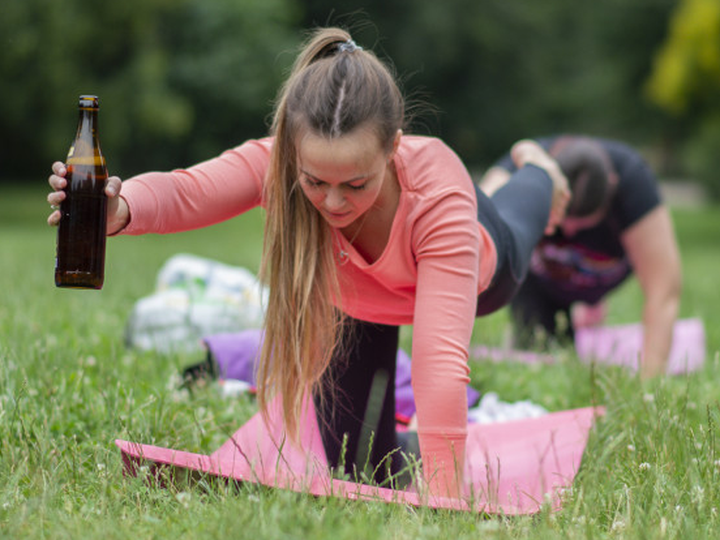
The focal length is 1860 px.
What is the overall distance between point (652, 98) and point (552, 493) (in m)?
51.8

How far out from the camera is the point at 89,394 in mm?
6770

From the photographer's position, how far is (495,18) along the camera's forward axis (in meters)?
73.2

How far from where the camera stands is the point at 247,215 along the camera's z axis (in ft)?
192

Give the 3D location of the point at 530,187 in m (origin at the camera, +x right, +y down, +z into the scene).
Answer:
(0.75, -0.36, 8.16)

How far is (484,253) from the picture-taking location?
6.66 meters

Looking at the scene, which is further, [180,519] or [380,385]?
[380,385]

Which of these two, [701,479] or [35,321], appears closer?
[701,479]

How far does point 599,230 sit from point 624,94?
5186cm

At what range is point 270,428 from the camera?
667 cm

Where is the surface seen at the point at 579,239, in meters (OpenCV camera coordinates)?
(1.35, -0.19, 11.36)

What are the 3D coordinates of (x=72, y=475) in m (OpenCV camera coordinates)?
(-0.84, 0.60, 5.43)

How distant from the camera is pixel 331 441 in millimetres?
7186

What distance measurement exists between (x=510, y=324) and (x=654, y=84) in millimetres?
38052

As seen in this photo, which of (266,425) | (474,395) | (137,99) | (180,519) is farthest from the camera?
(137,99)

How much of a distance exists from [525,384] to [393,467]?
2.30 m

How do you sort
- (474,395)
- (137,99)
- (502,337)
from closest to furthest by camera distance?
(474,395), (502,337), (137,99)

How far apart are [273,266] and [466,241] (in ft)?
2.23

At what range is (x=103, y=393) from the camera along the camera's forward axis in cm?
669

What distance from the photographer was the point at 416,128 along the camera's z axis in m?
6.69

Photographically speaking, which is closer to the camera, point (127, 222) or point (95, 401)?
point (127, 222)

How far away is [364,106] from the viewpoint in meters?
5.48

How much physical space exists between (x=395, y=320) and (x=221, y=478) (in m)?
1.80
